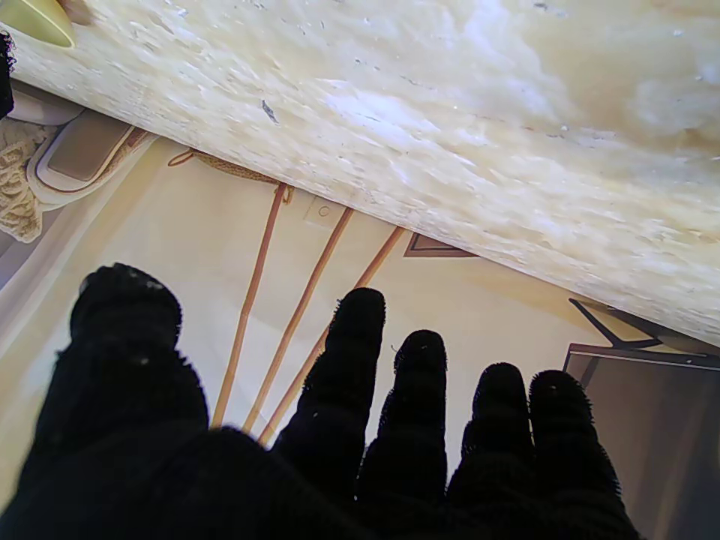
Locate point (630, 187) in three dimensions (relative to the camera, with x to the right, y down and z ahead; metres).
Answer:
(0.125, -0.038, 0.181)

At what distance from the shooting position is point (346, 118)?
248 millimetres

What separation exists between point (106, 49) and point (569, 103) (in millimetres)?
332

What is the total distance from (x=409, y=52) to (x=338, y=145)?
5.92 inches

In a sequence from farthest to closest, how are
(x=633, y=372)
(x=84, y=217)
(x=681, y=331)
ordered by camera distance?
(x=84, y=217) > (x=633, y=372) > (x=681, y=331)

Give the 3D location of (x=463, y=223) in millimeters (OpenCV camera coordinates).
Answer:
(94, -42, 364)

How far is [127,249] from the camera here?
1.877 feet

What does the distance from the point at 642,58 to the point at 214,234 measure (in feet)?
1.746

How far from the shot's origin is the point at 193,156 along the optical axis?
1.973ft

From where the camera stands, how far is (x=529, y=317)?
1.519 ft

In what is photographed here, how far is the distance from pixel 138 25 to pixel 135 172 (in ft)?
1.332

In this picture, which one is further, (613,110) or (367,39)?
(367,39)

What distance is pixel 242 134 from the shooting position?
0.393 m

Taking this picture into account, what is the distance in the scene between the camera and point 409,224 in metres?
0.468

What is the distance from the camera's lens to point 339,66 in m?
0.192

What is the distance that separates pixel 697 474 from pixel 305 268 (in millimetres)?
505

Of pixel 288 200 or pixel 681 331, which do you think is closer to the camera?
pixel 681 331

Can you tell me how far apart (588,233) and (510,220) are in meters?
0.056

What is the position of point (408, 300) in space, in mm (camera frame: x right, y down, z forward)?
(59, 37, 491)

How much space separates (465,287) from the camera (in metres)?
0.480

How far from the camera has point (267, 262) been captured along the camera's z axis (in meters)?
0.544

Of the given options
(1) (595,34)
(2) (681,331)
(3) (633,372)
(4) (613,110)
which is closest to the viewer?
(1) (595,34)

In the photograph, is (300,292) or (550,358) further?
(300,292)
